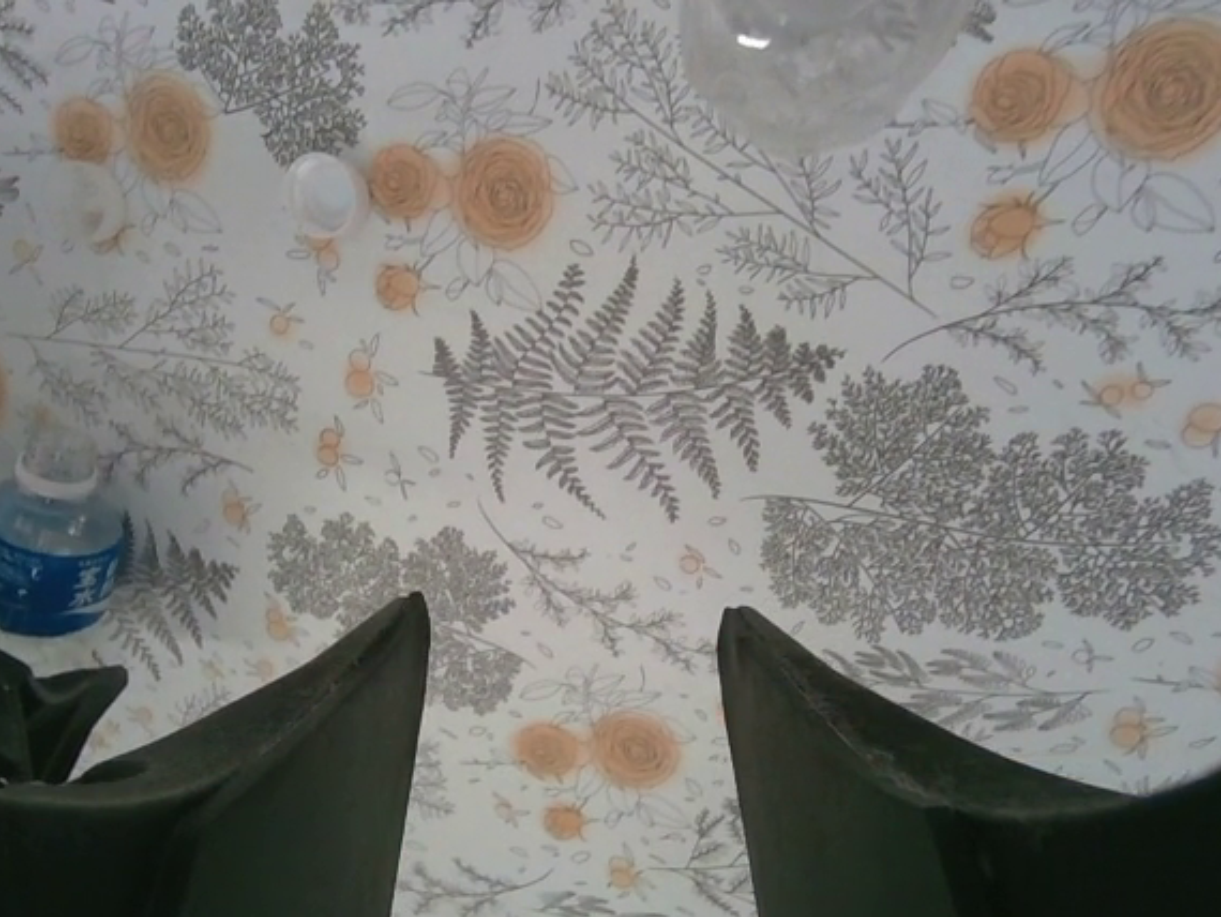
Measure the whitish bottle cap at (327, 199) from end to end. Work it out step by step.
Real size ≈ 3.0 cm
Opposite edges: (327, 155), (327, 236)
Apparent size = 236 − 155 = 81 px
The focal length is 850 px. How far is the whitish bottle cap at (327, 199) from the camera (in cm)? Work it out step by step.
Distance = focal length × real size ÷ apparent size = 850 × 3.0 ÷ 81 = 31.5 cm
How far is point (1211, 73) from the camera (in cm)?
24.9
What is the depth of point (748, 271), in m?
0.300
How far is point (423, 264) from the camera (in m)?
0.330
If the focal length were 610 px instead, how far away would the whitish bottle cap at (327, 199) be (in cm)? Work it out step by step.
Distance = focal length × real size ÷ apparent size = 610 × 3.0 ÷ 81 = 22.6 cm
